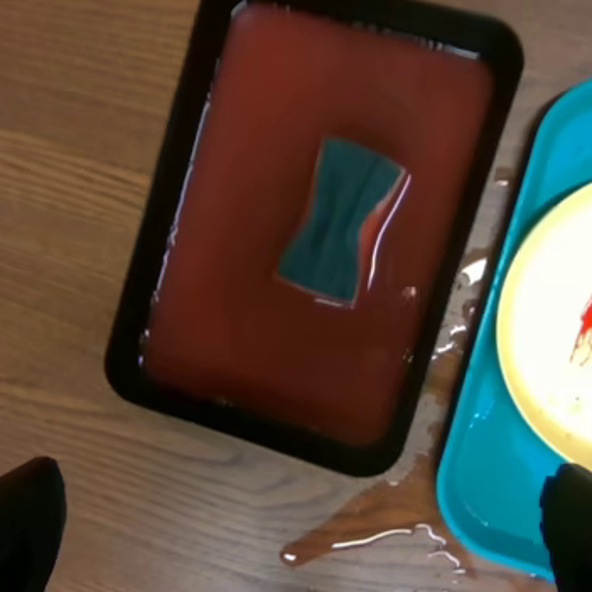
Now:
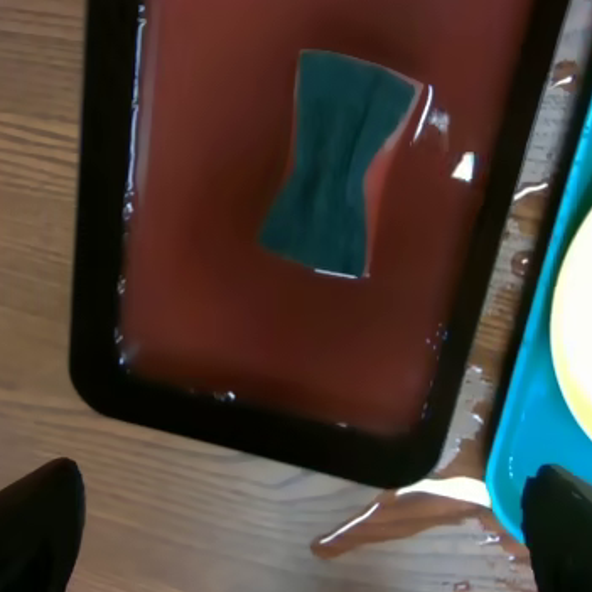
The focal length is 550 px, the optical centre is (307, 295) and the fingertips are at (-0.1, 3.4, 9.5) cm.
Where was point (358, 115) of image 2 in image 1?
[360, 185]
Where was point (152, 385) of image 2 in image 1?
[163, 385]
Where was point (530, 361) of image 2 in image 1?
[475, 379]
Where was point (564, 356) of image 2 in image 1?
[508, 354]
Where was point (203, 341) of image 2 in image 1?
[213, 351]
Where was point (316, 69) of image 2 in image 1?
[334, 150]
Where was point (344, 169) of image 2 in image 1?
[346, 222]
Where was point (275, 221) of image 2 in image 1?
[292, 256]
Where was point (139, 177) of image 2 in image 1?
[182, 216]
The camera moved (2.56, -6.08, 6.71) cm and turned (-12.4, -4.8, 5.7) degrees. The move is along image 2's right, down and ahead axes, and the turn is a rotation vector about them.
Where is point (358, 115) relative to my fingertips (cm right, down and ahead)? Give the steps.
Same point in image 1: (360, 185)
Lens distortion: small
Corrected for the turn = (360, 185) rotated by (12.4, 4.8, -5.7) degrees = (394, 44)
Disparity in y = 44 - 115 = -71 px
Pixels from centre = 44 - 295 = -251 px
Depth = (focal length * move down - pixels from centre * move ahead) / disparity = (550 * (-6.08) - (-251) * 6.71) / (-71) = (-3344 - (-1684.21)) / (-71) = -1659.79 / (-71) = 23.4 cm
Right of the camera = (x - centre x) * depth / focal length = (358 - 307) * 23.4 / 550 = 2.2 cm
Down from the camera = (y - centre y) * depth / focal length = (115 - 295) * 23.4 / 550 = -7.7 cm
From the fingertips = (right, down, depth) - fingertips = (2.2, -7.7, 23.4) - (-0.1, 3.4, 9.5) = (2.3, -11.1, 13.9) cm
Between the fingers? no
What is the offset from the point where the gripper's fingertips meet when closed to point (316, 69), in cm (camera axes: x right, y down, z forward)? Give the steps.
Same point in image 1: (334, 150)
Lens distortion: small
Corrected for the turn = (334, 150) rotated by (12.4, 4.8, -5.7) degrees = (363, 7)
Disparity in y = 7 - 69 = -62 px
Pixels from centre = 7 - 295 = -288 px
Depth = (focal length * move down - pixels from centre * move ahead) / disparity = (550 * (-6.08) - (-288) * 6.71) / (-62) = (-3344 - (-1932.48)) / (-62) = -1411.52 / (-62) = 22.8 cm
Right of the camera = (x - centre x) * depth / focal length = (316 - 307) * 22.8 / 550 = 0.4 cm
Down from the camera = (y - centre y) * depth / focal length = (69 - 295) * 22.8 / 550 = -9.4 cm
From the fingertips = (right, down, depth) - fingertips = (0.4, -9.4, 22.8) - (-0.1, 3.4, 9.5) = (0.5, -12.8, 13.3) cm
Between the fingers? no
